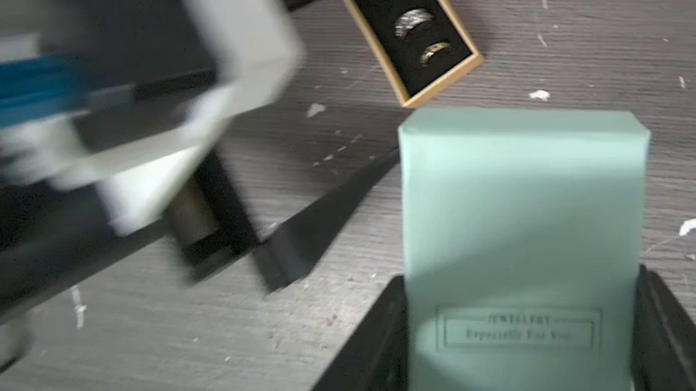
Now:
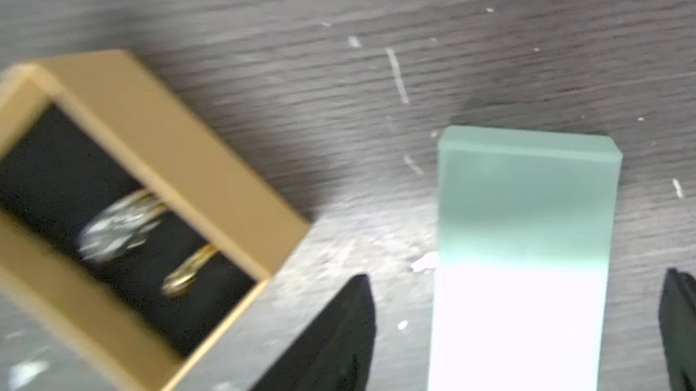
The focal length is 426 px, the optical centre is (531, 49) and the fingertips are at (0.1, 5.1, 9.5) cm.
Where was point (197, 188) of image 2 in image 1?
[454, 12]
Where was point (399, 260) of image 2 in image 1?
[522, 89]
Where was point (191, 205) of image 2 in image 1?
[453, 15]
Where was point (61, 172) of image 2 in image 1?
out of view
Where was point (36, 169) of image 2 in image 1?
out of view
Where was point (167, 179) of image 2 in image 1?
[446, 3]
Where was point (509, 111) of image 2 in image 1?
[597, 22]
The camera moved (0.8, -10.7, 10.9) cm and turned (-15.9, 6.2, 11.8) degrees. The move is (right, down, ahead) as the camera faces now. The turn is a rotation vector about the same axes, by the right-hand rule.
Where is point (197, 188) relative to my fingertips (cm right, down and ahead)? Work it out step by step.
In image 1: (454, 12)
Lens distortion: small
With the camera's turn undone = (454, 12) rotated by (15.9, -6.2, -11.8) degrees = (380, -92)
Disparity in y = -92 - 188 = -280 px
Pixels from centre = -92 - 49 = -141 px
Depth = (focal length * move down - pixels from centre * move ahead) / disparity = (426 * (-10.7) - (-141) * 10.9) / (-280) = (-4558.2 - (-1536.9)) / (-280) = -3021.3 / (-280) = 10.8 cm
Right of the camera: about -8.5 cm
Down from the camera: about 3.3 cm
From the fingertips = (right, down, depth) - fingertips = (-8.5, 3.3, 10.8) - (0.1, 5.1, 9.5) = (-8.6, -1.8, 1.3) cm
Between the fingers? no
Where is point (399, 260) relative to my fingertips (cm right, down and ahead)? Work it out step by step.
In image 1: (522, 89)
Lens distortion: small
With the camera's turn undone = (522, 89) rotated by (15.9, -6.2, -11.8) degrees = (471, -24)
Disparity in y = -24 - 260 = -284 px
Pixels from centre = -24 - 49 = -73 px
Depth = (focal length * move down - pixels from centre * move ahead) / disparity = (426 * (-10.7) - (-73) * 10.9) / (-284) = (-4558.2 - (-795.7)) / (-284) = -3762.5 / (-284) = 13.2 cm
Right of the camera: about -4.1 cm
Down from the camera: about 6.1 cm
From the fingertips = (right, down, depth) - fingertips = (-4.1, 6.1, 13.2) - (0.1, 5.1, 9.5) = (-4.2, 1.0, 3.7) cm
Between the fingers? no
